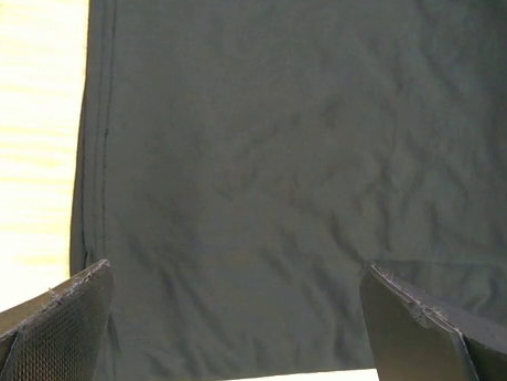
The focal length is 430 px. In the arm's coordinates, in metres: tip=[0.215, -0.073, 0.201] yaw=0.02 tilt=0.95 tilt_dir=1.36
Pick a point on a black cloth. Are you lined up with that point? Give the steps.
Black cloth: pixel (304, 117)
Where the gripper would land if lowered vertically: (168, 251)
Error right in the picture ≈ 0.113 m
Error up in the picture ≈ 0.112 m
Picture right, in the arm's axes = (cos(yaw), sin(yaw)) = (cos(0.02), sin(0.02)) = (1.000, 0.020)
Picture up, in the arm's axes = (-sin(yaw), cos(yaw)) = (-0.020, 1.000)
Move = error right × picture right + error up × picture up = 0.113 × (1.000, 0.020) + 0.112 × (-0.020, 1.000) = (0.111, 0.114) m
Goal = tip + move = (0.215, -0.073) + (0.111, 0.114) = (0.326, 0.041) m
Length of the move = √(0.111² + 0.114²) = 0.159 m
Lined up (within 0.02 m)? 0.159 ≥ 0.02, so no
